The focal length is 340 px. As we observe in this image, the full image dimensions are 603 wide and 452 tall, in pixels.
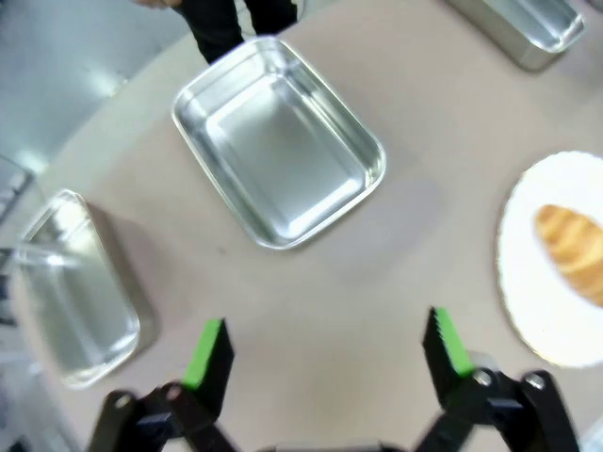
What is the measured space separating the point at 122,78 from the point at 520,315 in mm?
1890

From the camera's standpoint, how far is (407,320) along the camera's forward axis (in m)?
0.29

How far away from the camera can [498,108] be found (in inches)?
12.06

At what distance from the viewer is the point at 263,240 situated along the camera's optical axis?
264mm

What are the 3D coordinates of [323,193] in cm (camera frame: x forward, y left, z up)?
(31.7, -2.1, 3.5)

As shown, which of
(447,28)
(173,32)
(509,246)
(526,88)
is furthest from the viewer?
(173,32)

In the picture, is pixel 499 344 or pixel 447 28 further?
pixel 447 28

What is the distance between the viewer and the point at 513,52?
297 mm

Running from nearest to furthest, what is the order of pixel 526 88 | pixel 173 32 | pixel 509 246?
pixel 509 246 < pixel 526 88 < pixel 173 32

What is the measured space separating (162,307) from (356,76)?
313mm

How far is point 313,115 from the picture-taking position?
0.33 m

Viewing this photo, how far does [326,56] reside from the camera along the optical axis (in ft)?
1.11

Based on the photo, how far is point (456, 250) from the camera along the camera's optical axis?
0.968ft

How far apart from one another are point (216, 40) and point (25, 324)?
82.7cm

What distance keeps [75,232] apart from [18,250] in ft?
0.26

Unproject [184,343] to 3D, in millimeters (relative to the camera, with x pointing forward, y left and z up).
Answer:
(317, 118, -112)

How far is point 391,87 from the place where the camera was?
325mm

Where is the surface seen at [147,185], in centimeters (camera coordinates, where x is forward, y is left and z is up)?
(34.5, 16.8, 4.9)

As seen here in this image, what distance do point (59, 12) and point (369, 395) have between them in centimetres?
193.9

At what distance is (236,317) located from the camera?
314 millimetres

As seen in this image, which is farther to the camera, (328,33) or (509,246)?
(328,33)

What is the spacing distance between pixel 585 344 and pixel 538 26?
389 millimetres

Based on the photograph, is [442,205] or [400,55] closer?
[442,205]
